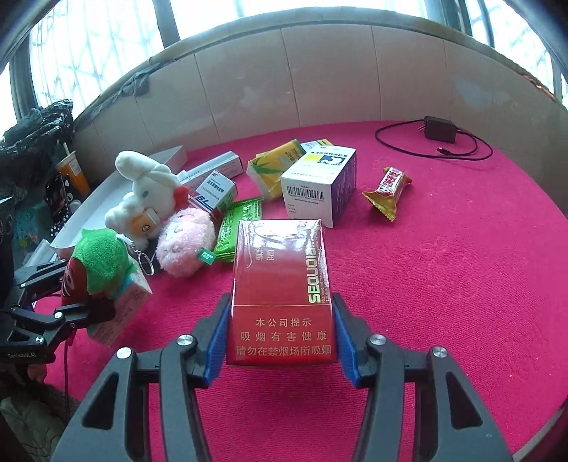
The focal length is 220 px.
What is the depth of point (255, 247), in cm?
12.4
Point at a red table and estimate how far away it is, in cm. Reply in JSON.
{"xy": [443, 284], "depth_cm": 13.7}
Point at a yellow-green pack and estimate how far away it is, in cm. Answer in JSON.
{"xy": [277, 167], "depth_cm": 24.3}
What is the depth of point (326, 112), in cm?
43.0
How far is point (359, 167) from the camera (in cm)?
28.2
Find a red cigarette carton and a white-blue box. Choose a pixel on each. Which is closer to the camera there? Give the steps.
Red cigarette carton: at (282, 284), depth ≈ 11.0 cm
White-blue box: at (319, 181), depth ≈ 17.9 cm
Depths: 11.0 < 17.9
Closer: red cigarette carton
